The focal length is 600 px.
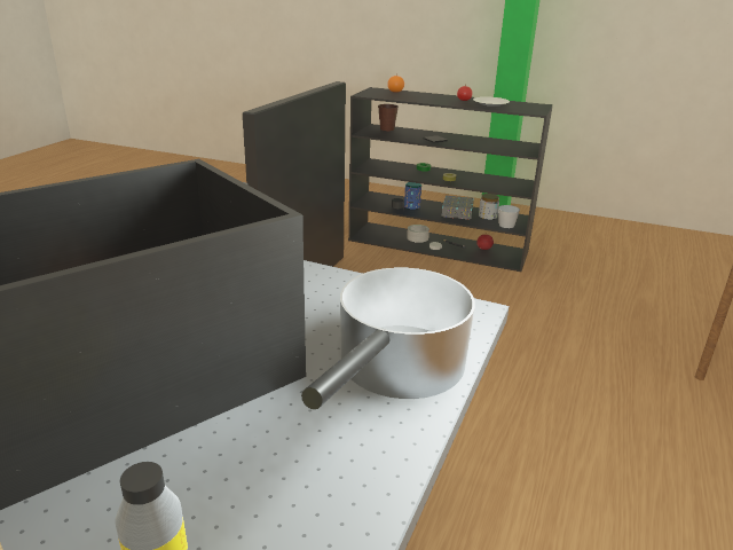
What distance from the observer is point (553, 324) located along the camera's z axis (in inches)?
86.61

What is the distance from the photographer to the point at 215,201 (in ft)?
2.67

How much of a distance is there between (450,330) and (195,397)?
0.30 meters

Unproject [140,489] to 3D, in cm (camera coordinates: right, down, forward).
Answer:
(-16.3, 15.5, 43.5)

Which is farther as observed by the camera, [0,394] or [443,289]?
[443,289]

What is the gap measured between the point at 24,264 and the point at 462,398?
1.839 feet

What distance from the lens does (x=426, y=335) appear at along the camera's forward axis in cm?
69.0

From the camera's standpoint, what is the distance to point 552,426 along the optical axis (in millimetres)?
1707

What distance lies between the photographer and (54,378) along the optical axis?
0.55m

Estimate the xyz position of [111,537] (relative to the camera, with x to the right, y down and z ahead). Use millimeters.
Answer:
(-231, 238, 545)

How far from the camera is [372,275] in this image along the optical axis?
0.83 metres

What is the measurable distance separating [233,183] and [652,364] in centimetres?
171.0

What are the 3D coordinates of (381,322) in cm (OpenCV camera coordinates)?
(2.2, 6.8, 86.7)

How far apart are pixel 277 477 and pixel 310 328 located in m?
0.28

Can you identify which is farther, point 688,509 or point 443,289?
point 688,509

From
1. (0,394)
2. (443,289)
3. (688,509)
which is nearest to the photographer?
(0,394)

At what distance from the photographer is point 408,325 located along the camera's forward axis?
2.866 ft

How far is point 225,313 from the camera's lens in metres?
0.65

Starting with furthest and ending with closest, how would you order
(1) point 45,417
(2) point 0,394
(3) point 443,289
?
(3) point 443,289, (1) point 45,417, (2) point 0,394

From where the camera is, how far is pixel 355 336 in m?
0.72

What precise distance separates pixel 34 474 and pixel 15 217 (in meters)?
0.31

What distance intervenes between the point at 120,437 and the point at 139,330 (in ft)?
0.40
